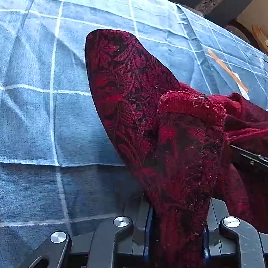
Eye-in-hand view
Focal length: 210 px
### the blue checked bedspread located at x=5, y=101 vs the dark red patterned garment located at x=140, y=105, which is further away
The blue checked bedspread.

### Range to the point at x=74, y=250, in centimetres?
6.9 centimetres.

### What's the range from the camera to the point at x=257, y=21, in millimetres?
1431 millimetres.

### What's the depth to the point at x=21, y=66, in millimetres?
190 millimetres.

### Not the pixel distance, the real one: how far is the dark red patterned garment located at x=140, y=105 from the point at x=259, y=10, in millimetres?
1901 millimetres.

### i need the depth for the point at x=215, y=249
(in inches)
2.5 inches.

